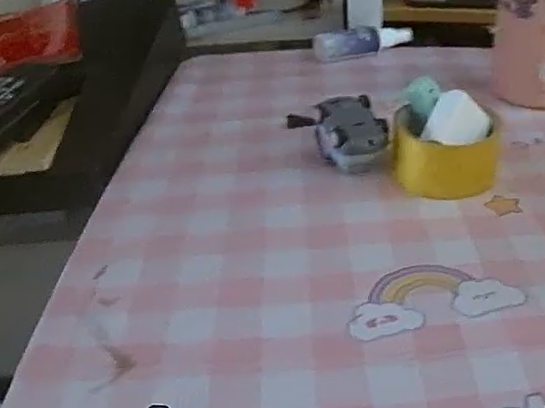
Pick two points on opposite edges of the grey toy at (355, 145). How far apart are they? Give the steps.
True size ≈ 6.2 cm
Edges: (337, 97), (366, 172)
Size in the image = sqrt((366 - 337)^2 + (172 - 97)^2) = 80 px
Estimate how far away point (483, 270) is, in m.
0.381
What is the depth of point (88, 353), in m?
0.322
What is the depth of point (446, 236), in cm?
41.1
